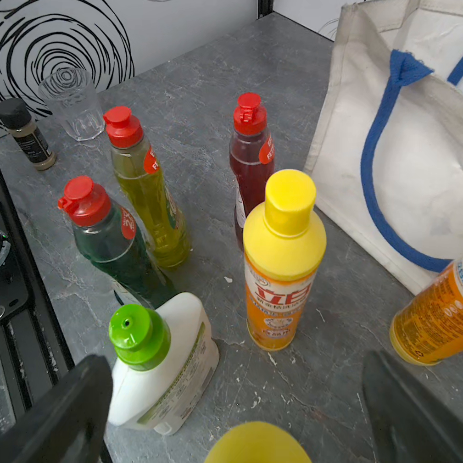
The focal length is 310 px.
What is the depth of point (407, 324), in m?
0.299
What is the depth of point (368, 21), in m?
0.273
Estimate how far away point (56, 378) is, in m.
0.339
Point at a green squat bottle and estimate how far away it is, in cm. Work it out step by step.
Location: (136, 166)
Edges: (127, 195), (163, 178)
Span in the image = √((163 - 127)² + (195 - 178)²) = 40 px
Actual span ≈ 3.8 cm
Depth = focal length · actual span / span in the image = 310 · 3.8 / 40 = 29.4 cm
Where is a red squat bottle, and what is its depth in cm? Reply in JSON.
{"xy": [253, 153], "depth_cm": 28.7}
